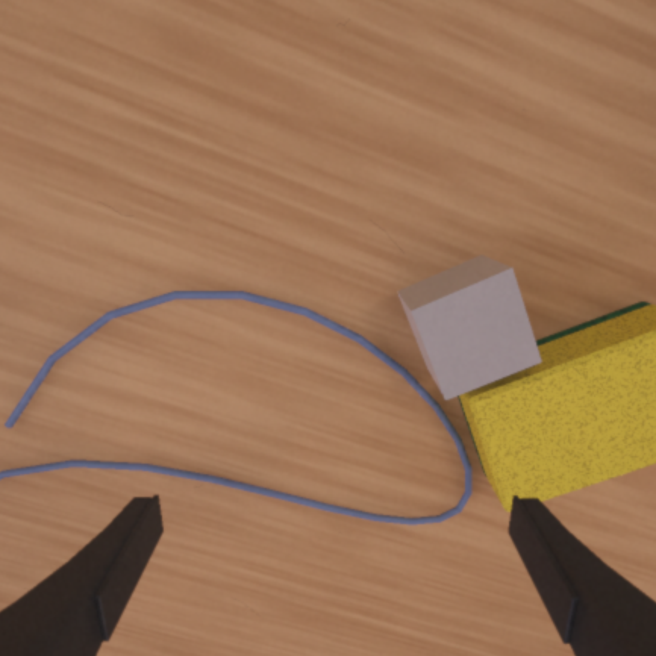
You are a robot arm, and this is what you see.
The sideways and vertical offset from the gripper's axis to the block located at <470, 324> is 2 inches right and 1 inch up.
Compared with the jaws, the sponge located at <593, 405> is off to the right.
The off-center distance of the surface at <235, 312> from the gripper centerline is 2 inches left.
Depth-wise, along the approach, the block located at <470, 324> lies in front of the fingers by 4 inches.
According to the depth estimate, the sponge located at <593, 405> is 8 inches from the camera.
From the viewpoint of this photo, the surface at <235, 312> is 9 inches away.
